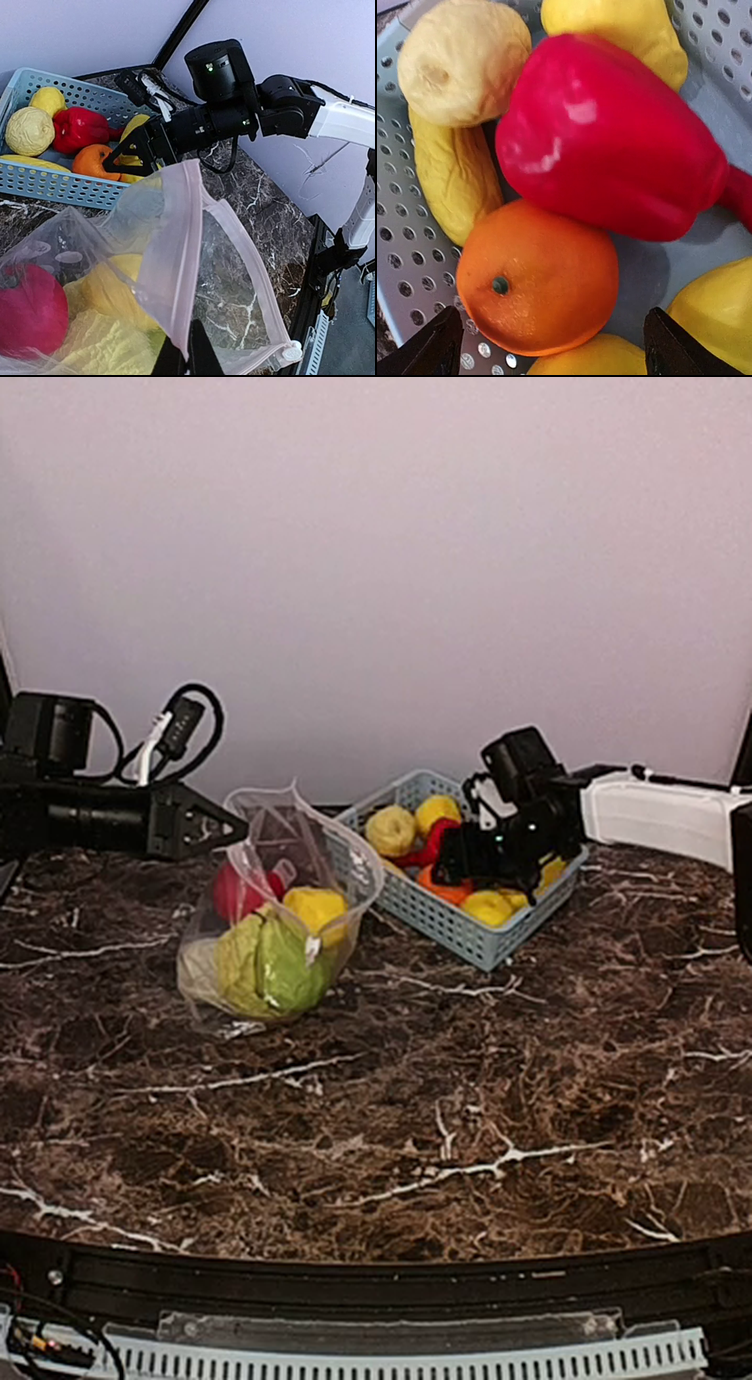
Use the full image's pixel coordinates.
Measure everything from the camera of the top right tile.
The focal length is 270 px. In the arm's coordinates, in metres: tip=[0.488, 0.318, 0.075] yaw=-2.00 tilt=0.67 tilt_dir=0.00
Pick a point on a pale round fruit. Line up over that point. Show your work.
Pale round fruit: pixel (462, 59)
Spot straight below the gripper: (553, 323)
Offset right in the image ≈ -0.034 m
Offset up in the image ≈ 0.108 m
Image right, in the arm's axes = (cos(yaw), sin(yaw)) = (cos(-2.00), sin(-2.00)) = (-0.416, -0.909)
Image up, in the arm's axes = (-sin(yaw), cos(yaw)) = (0.909, -0.416)
Move = offset right * image right + offset up * image up = -0.034 * (-0.416, -0.909) + 0.108 * (0.909, -0.416) = (0.112, -0.014) m
Goal = tip + move = (0.488, 0.318) + (0.112, -0.014) = (0.600, 0.304) m
Length of the move = sqrt(0.112^2 + (-0.014)^2) = 0.113 m
Lined up before the move (within 0.02 m)? 0.113 >= 0.02, so no
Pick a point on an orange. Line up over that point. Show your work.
Orange: pixel (536, 278)
Spot straight below the gripper: (553, 323)
Offset right in the image ≈ -0.004 m
Offset up in the image ≈ 0.020 m
Image right, in the arm's axes = (cos(yaw), sin(yaw)) = (cos(-2.00), sin(-2.00)) = (-0.416, -0.909)
Image up, in the arm's axes = (-sin(yaw), cos(yaw)) = (0.909, -0.416)
Move = offset right * image right + offset up * image up = -0.004 * (-0.416, -0.909) + 0.020 * (0.909, -0.416) = (0.020, -0.005) m
Goal = tip + move = (0.488, 0.318) + (0.020, -0.005) = (0.508, 0.313) m
Length of the move = sqrt(0.020^2 + (-0.005)^2) = 0.021 m
Lined up before the move (within 0.02 m)? 0.021 >= 0.02, so no
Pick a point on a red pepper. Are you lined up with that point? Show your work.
Red pepper: pixel (613, 140)
Spot straight below the gripper: (553, 323)
Offset right in the image ≈ 0.025 m
Offset up in the image ≈ 0.064 m
Image right, in the arm's axes = (cos(yaw), sin(yaw)) = (cos(-2.00), sin(-2.00)) = (-0.416, -0.909)
Image up, in the arm's axes = (-sin(yaw), cos(yaw)) = (0.909, -0.416)
Move = offset right * image right + offset up * image up = 0.025 * (-0.416, -0.909) + 0.064 * (0.909, -0.416) = (0.048, -0.049) m
Goal = tip + move = (0.488, 0.318) + (0.048, -0.049) = (0.536, 0.269) m
Length of the move = sqrt(0.048^2 + (-0.049)^2) = 0.069 m
Lined up (within 0.02 m)? 0.069 >= 0.02, so no
